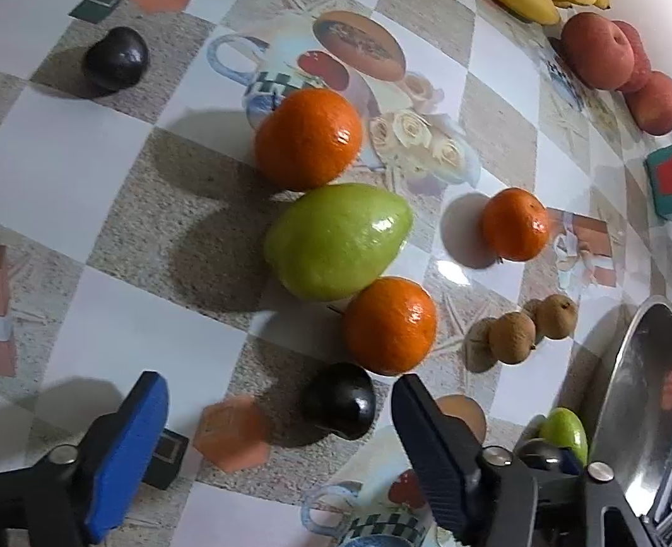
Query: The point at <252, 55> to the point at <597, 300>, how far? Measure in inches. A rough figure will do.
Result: Close to 11 inches.
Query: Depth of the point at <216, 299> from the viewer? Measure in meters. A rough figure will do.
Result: The camera is 0.14 meters from the point at <216, 299>.
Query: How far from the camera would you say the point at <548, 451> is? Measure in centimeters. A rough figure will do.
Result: Around 13 centimeters.
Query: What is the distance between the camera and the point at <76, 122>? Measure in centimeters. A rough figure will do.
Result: I'd estimate 12 centimeters.
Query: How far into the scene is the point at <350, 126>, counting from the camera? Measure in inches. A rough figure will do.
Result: Roughly 5 inches.
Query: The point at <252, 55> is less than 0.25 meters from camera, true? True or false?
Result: true
